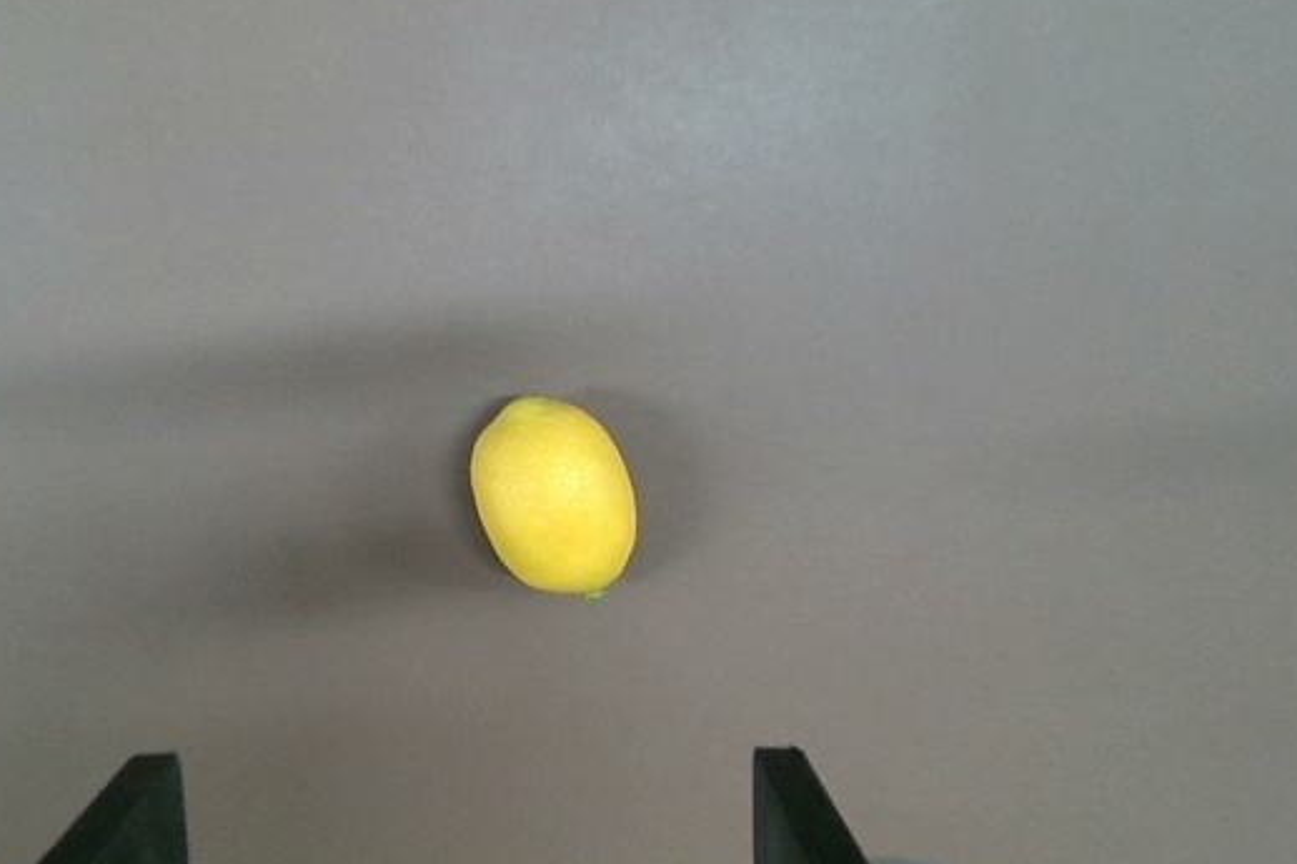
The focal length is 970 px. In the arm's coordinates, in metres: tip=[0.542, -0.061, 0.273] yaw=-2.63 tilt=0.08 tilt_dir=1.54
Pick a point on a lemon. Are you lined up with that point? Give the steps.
Lemon: pixel (554, 494)
Where the gripper would land: (525, 451)
Offset right in the picture ≈ 0.011 m
Offset up in the picture ≈ -0.017 m
Picture right, in the arm's axes = (cos(yaw), sin(yaw)) = (cos(-2.63), sin(-2.63)) = (-0.872, -0.490)
Picture up, in the arm's axes = (-sin(yaw), cos(yaw)) = (0.490, -0.872)
Move = offset right × picture right + offset up × picture up = 0.011 × (-0.872, -0.490) + (-0.017) × (0.490, -0.872) = (-0.018, 0.009) m
Target = tip + move = (0.542, -0.061) + (-0.018, 0.009) = (0.524, -0.052) m
Distance to move = √((-0.018)² + 0.009²) = 0.02012 m
Lined up (within 0.02 m)? 0.02012 ≥ 0.02, so no
